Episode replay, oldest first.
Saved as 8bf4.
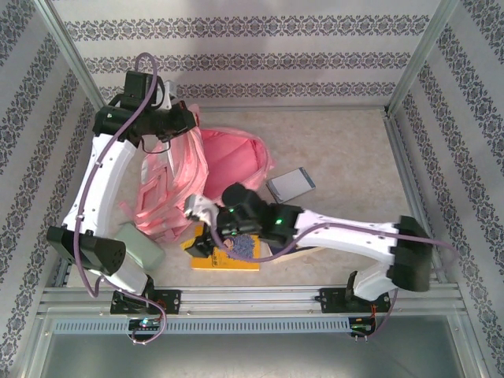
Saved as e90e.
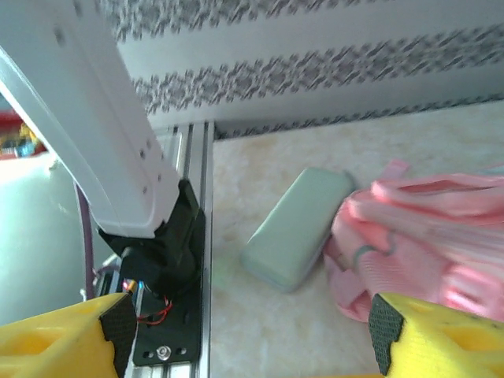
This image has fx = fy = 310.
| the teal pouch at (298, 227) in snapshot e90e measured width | 7.6 cm |
